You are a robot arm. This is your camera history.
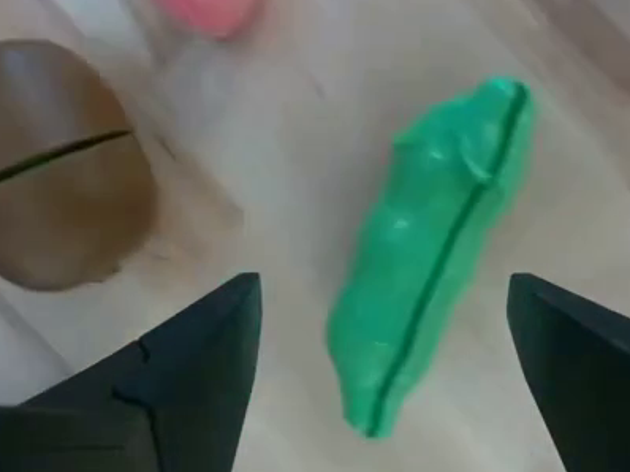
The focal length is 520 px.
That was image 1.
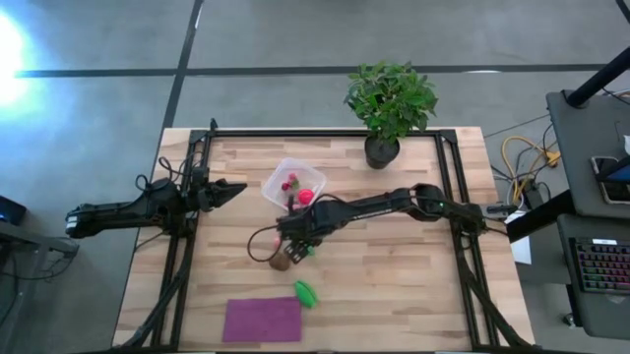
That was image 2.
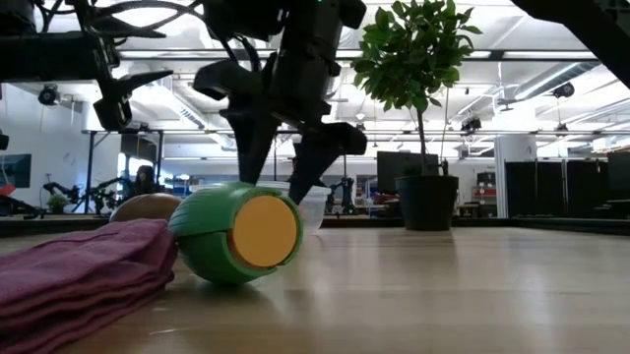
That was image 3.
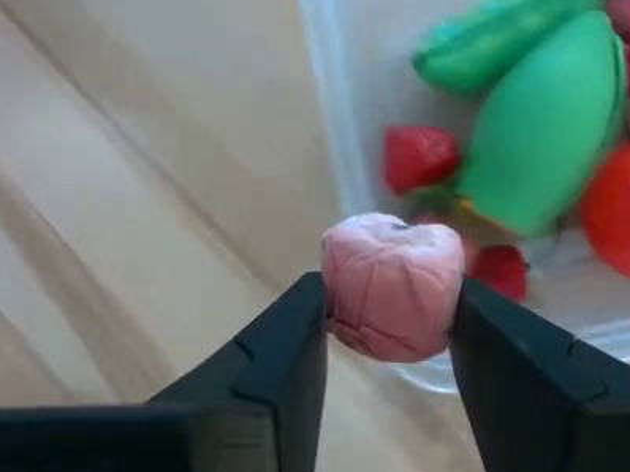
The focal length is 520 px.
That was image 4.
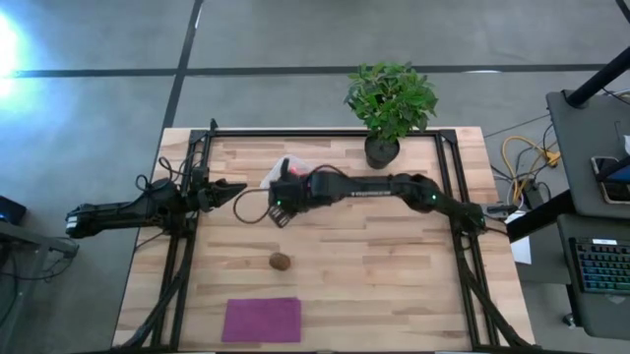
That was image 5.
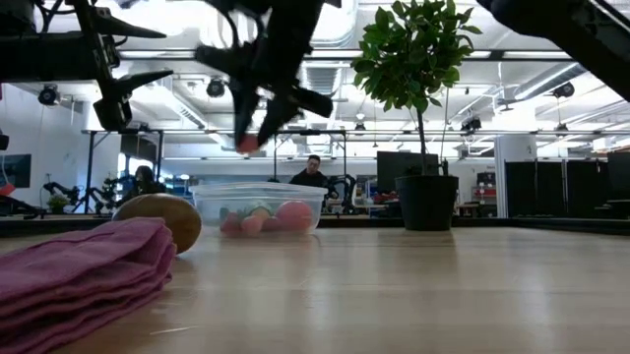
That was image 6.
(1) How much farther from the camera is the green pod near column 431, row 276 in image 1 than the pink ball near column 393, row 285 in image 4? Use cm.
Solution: 3 centimetres.
